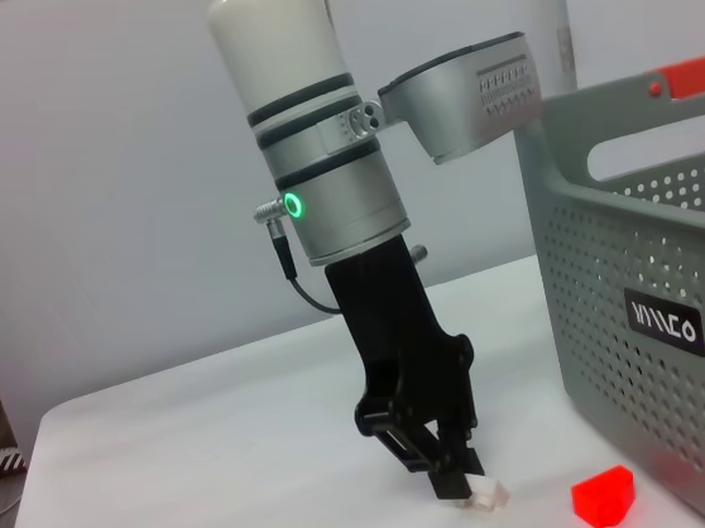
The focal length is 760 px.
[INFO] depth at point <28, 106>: 704 mm
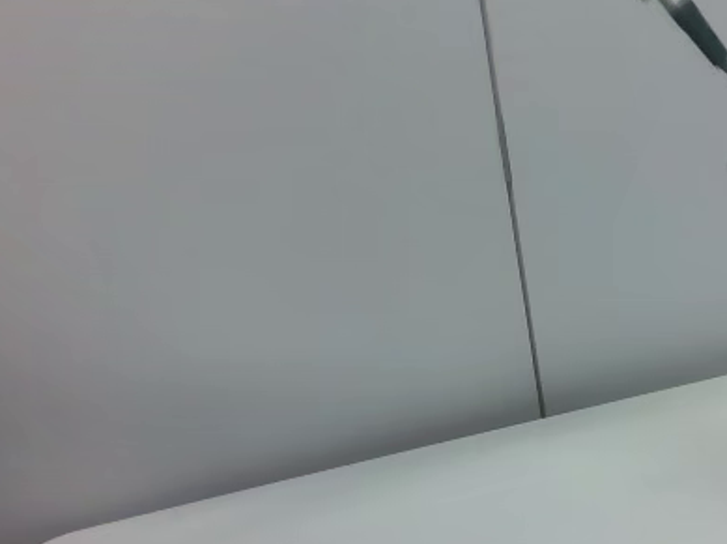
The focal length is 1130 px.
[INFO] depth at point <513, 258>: 798 mm
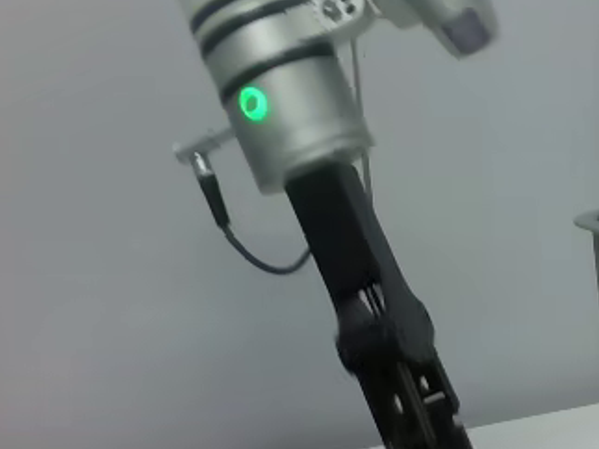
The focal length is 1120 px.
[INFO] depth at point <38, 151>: 780 mm
